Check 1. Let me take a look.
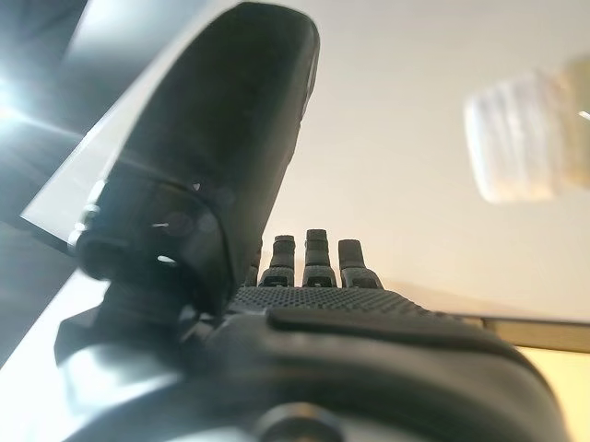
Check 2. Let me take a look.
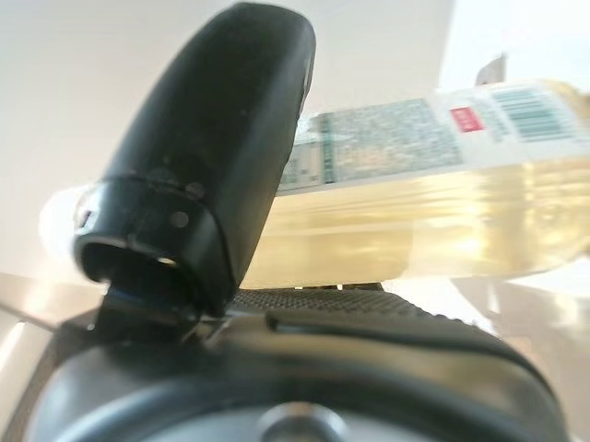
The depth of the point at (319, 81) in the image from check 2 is 8 inches.
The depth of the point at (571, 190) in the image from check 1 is 10 inches.
